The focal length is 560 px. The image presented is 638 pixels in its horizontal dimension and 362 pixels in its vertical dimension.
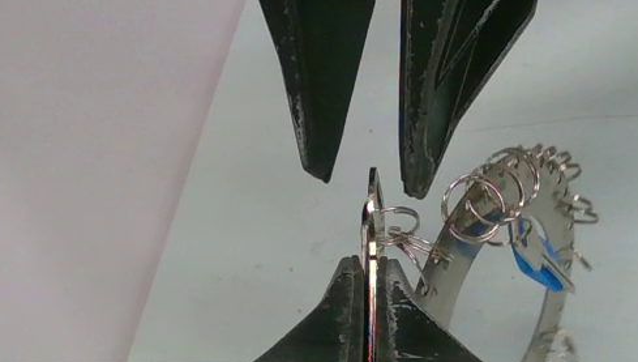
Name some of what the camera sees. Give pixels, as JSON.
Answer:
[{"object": "keyring", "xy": [486, 264]}, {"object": "black-headed key", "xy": [371, 228]}, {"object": "blue-headed key", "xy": [539, 259]}]

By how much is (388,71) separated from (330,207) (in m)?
0.15

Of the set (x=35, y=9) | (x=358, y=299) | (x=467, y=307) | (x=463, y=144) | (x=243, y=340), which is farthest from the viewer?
(x=35, y=9)

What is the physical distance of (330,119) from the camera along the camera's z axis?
0.19m

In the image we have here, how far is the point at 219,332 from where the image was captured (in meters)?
0.62

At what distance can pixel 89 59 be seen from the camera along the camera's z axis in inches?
27.55

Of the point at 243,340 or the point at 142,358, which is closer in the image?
the point at 243,340

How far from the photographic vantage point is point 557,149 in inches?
16.66

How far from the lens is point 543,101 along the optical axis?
1.466 ft

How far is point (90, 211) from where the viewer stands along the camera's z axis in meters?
0.70

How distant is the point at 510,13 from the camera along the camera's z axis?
0.585 ft

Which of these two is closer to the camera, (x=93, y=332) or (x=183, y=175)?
(x=93, y=332)

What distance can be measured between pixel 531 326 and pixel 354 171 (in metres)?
0.24

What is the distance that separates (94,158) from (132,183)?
0.06 m

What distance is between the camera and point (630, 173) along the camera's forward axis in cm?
37.8

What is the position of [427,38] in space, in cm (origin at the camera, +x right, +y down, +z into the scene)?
(2.9, -3.8, 14.9)

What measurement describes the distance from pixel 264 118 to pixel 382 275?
59.5cm

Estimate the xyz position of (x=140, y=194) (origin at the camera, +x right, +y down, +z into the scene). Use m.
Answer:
(-0.225, 0.017, 0.743)
